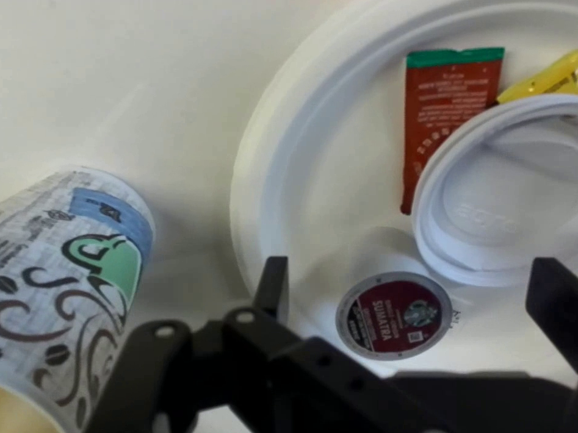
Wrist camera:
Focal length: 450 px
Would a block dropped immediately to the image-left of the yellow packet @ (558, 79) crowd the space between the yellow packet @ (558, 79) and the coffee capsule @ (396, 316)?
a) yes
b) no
a

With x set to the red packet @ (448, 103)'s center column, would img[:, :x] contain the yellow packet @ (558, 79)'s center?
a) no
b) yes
a

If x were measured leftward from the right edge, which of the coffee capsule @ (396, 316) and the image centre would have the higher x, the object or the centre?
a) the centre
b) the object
a

